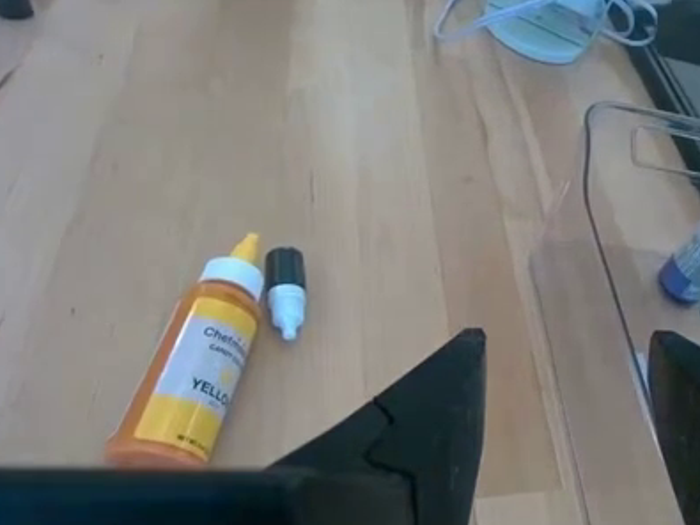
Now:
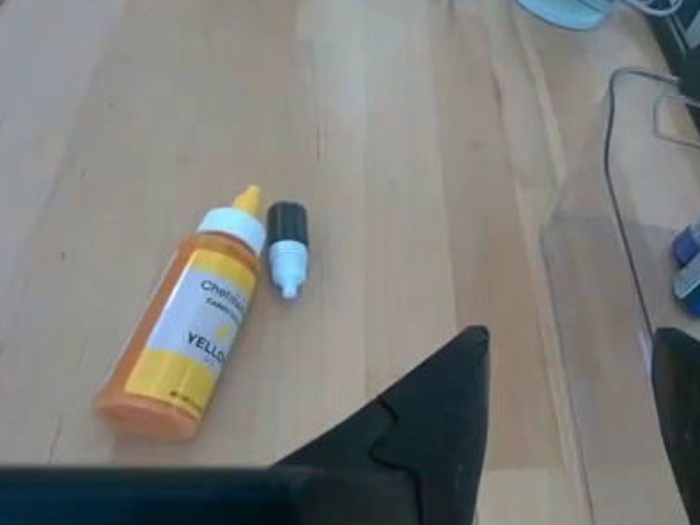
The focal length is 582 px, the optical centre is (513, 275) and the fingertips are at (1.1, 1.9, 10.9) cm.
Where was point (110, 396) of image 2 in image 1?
[121, 442]
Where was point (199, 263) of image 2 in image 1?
[201, 311]
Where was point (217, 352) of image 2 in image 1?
[221, 395]
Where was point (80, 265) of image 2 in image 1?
[90, 319]
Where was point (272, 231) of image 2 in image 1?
[270, 276]
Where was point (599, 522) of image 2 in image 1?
out of view
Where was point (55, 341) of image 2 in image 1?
[67, 392]
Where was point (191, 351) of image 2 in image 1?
[196, 395]
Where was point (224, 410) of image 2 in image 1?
[230, 451]
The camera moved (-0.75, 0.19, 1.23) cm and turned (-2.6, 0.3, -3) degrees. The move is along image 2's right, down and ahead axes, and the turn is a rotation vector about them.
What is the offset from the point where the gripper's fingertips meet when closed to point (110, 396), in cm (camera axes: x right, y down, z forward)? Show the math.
In image 1: (121, 442)
Lens distortion: small
Without the rotation = (121, 442) rotated by (2.6, -0.3, 3) degrees = (113, 394)
Shift in x = 113 - 110 = 3 px, too small to triangulate
Depth ≈ 19.6 cm
Right of the camera = (x - centre x) · depth / focal length = (110 - 513) · 19.6 / 582 = -13.6 cm
Down from the camera = (y - centre y) · depth / focal length = (396 - 275) · 19.6 / 582 = 4.1 cm
Offset = (right, down, depth) - fingertips = (-13.6, 4.1, 19.6) - (1.1, 1.9, 10.9) = (-14.7, 2.2, 8.7) cm
If I closed now, would that point be between the fingertips? no
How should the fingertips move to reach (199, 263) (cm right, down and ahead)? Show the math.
In image 1: (201, 311)
Lens distortion: small
Without the rotation = (201, 311) rotated by (2.6, -0.3, 3) degrees = (197, 268)
Shift in y = 268 - 263 = 5 px, too small to triangulate
Depth ≈ 23.2 cm
Right of the camera = (x - centre x) · depth / focal length = (199 - 513) · 23.2 / 582 = -12.5 cm
Down from the camera = (y - centre y) · depth / focal length = (263 - 275) · 23.2 / 582 = -0.5 cm
Offset = (right, down, depth) - fingertips = (-12.5, -0.5, 23.2) - (1.1, 1.9, 10.9) = (-13.6, -2.4, 12.3) cm
If I closed now, would that point be between the fingertips? no
